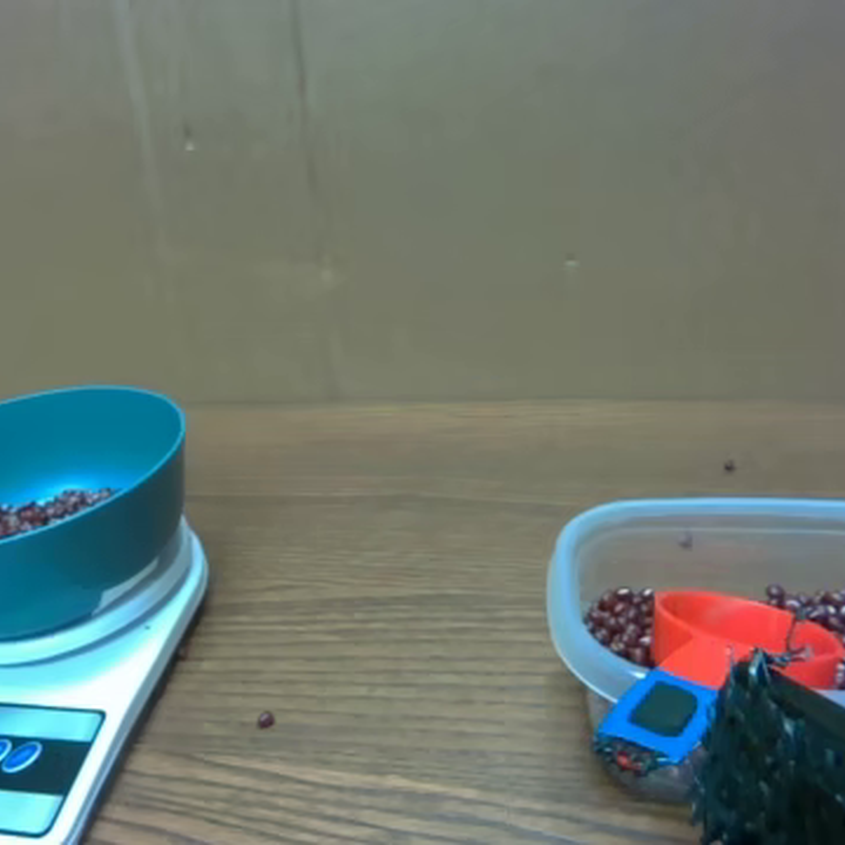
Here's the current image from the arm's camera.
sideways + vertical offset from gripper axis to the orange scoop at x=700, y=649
It's 12.4 centimeters to the right and 11.5 centimeters down in the gripper's frame.

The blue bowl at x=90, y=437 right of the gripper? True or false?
False.

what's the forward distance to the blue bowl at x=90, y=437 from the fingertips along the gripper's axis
Estimated 33.4 centimeters.

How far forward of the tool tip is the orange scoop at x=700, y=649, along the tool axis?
14.0 centimeters.

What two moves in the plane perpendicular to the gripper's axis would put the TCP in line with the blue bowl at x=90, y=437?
The alignment correction needed for the blue bowl at x=90, y=437 in the end effector's frame is 15.5 centimeters to the left and 12.7 centimeters down.

